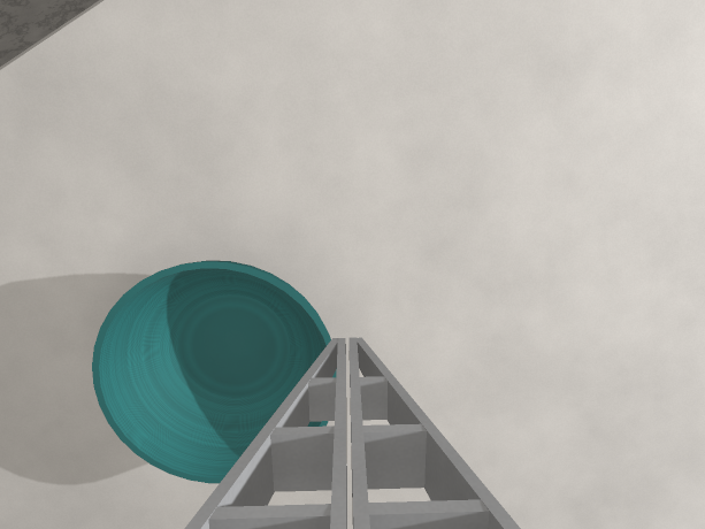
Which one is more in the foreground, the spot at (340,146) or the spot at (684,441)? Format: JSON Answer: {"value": "spot at (340,146)"}
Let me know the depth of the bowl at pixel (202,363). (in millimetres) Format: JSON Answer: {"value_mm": 246}
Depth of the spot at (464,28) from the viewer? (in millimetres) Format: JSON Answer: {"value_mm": 216}
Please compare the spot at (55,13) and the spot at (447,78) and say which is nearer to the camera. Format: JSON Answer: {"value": "spot at (447,78)"}
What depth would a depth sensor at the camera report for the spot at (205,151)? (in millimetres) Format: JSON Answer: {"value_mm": 225}
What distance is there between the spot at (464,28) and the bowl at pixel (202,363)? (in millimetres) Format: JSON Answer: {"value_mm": 210}
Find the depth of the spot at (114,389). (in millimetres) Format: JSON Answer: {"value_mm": 217}
